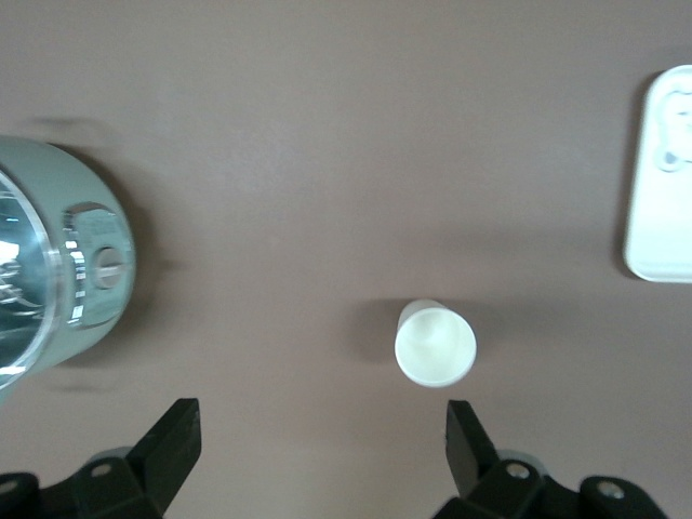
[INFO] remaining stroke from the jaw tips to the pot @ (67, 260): 7.8 inches.
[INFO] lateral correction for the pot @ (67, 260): Left.
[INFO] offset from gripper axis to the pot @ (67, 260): Left by 9.2 inches, up by 1.9 inches.
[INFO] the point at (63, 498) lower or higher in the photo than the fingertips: Lower.
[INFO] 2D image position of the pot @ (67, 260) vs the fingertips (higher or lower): Higher.
